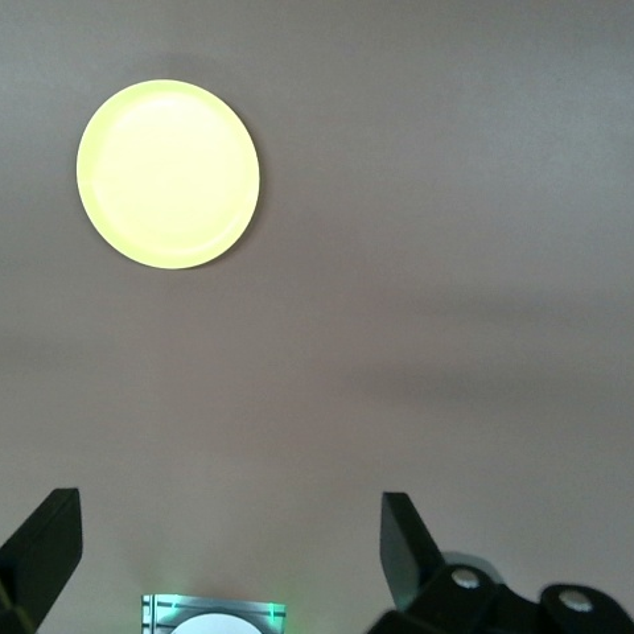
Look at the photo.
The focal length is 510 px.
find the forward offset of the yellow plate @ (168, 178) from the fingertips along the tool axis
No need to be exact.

About 0.39 meters, forward only.

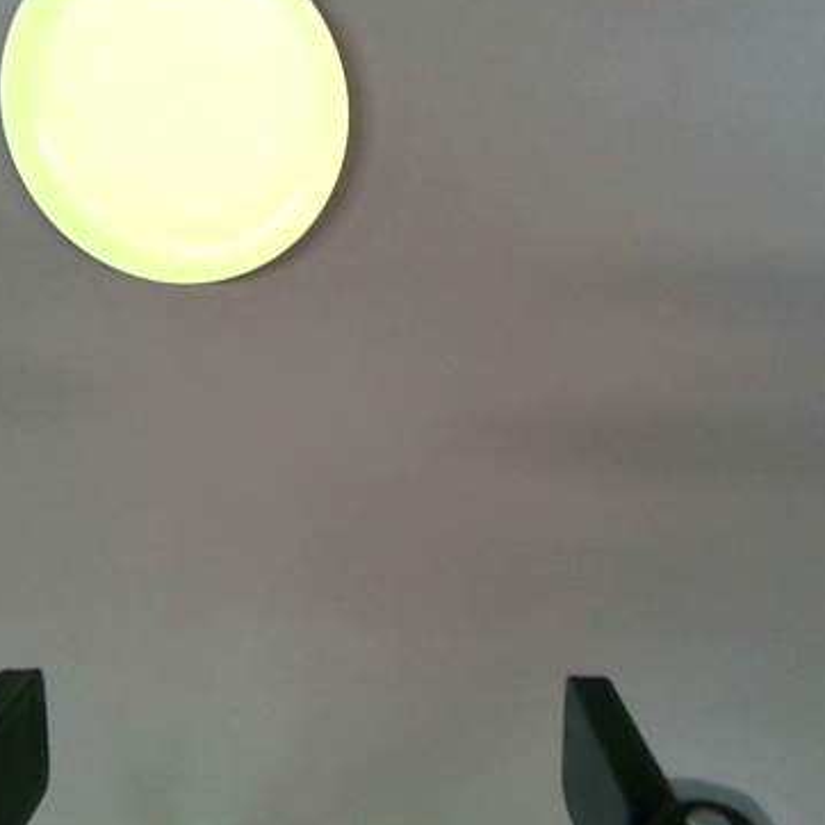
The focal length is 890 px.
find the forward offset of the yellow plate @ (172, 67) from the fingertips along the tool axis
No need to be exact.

About 0.33 meters, forward only.

